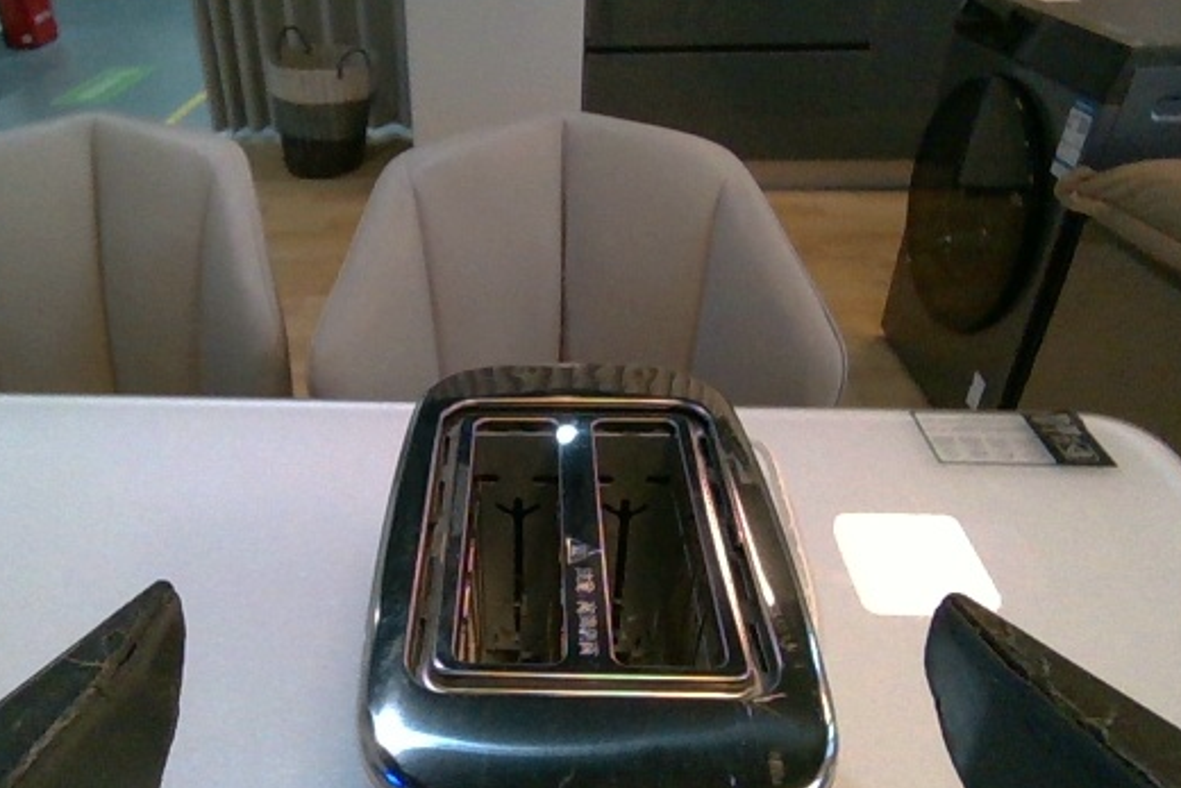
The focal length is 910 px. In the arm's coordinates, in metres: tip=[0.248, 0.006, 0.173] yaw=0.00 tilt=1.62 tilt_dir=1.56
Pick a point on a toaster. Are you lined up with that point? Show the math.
Toaster: at (593, 773)
Spot straight below the gripper: below the picture
Offset right in the picture ≈ 0.021 m
Offset up in the picture ≈ 0.107 m
Picture right, in the arm's axes = (cos(yaw), sin(yaw)) = (cos(0.00), sin(0.00)) = (1.000, 0.000)
Picture up, in the arm's axes = (-sin(yaw), cos(yaw)) = (0.000, 1.000)
Move = offset right * picture right + offset up * picture up = 0.021 * (1.000, 0.000) + 0.107 * (0.000, 1.000) = (0.021, 0.107) m
Target = tip + move = (0.248, 0.006) + (0.021, 0.107) = (0.269, 0.113) m
Distance to move = sqrt(0.021^2 + 0.107^2) = 0.109 m
Lined up (within 0.02 m)? 0.109 >= 0.02, so no
